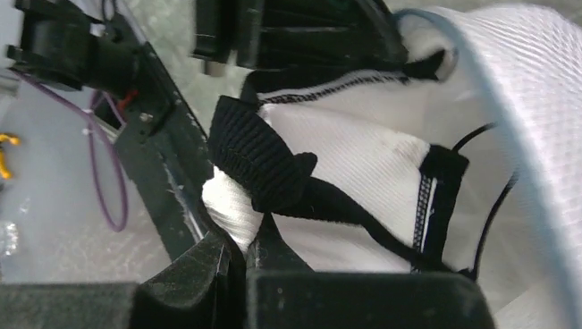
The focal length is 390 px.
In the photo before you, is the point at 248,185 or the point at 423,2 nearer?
the point at 248,185

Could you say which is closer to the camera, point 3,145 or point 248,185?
point 248,185

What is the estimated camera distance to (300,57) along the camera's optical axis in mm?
194

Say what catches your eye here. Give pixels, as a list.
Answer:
- bra [342, 174]

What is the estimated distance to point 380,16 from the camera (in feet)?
0.59

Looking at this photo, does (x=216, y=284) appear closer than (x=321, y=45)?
Yes

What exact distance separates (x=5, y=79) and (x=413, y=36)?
773 millimetres

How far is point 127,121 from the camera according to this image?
48.7cm

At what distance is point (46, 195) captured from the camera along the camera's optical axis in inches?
23.24

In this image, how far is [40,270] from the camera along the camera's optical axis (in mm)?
577

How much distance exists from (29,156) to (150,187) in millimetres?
345

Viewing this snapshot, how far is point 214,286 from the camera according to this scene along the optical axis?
0.235 ft

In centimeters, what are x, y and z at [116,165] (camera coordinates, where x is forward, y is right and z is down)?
(49.7, -23.1, 0.2)

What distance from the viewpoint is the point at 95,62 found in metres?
0.42

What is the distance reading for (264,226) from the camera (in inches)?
4.56

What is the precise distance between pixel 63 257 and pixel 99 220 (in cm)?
10.7

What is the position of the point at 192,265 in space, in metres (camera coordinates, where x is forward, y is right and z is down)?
(0.086, -0.022, 0.023)

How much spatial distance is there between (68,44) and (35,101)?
0.34 meters
